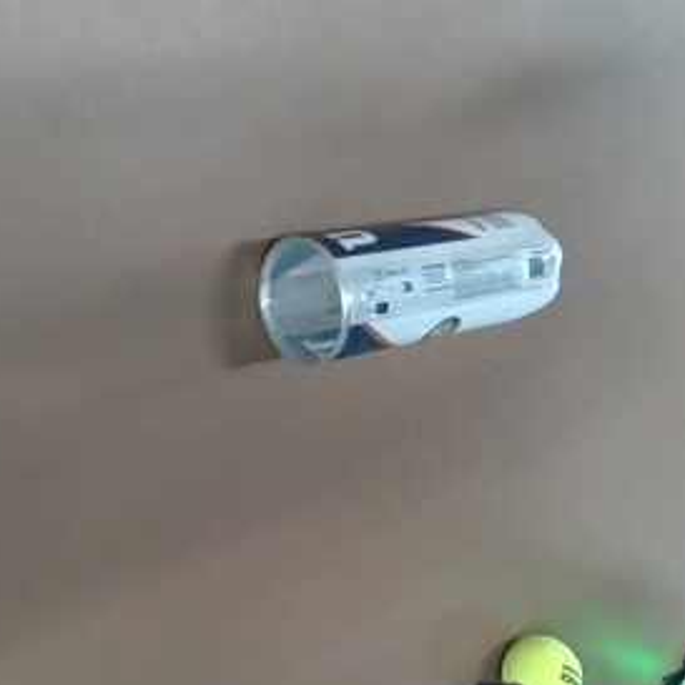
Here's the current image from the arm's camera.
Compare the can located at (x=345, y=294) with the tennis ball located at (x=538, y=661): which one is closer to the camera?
the can

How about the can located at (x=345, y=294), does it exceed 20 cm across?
no

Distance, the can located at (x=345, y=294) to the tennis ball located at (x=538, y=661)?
About 446 mm.

